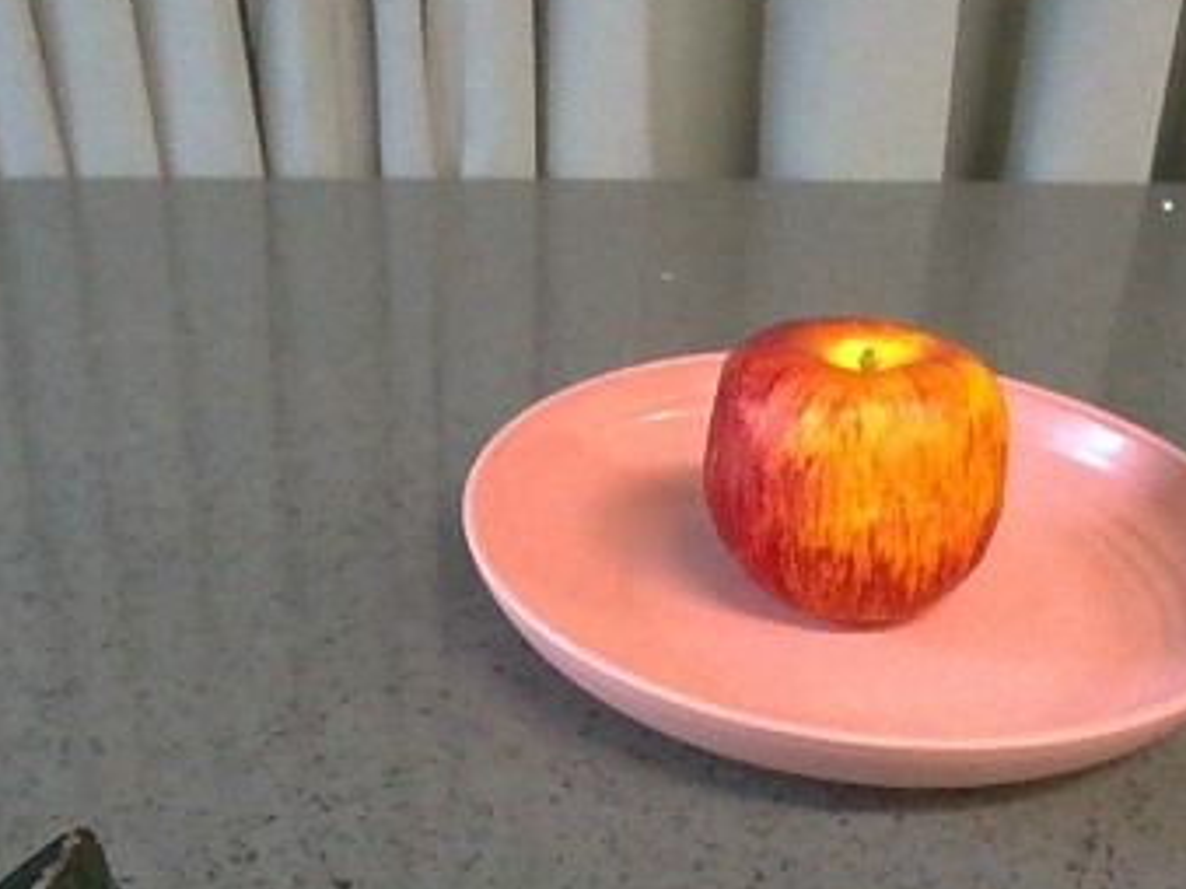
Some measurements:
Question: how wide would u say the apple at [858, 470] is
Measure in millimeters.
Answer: I'd put it at 67 mm.

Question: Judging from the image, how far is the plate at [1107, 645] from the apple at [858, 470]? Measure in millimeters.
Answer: 80 mm or so.

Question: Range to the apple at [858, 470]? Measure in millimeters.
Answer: 303 mm.

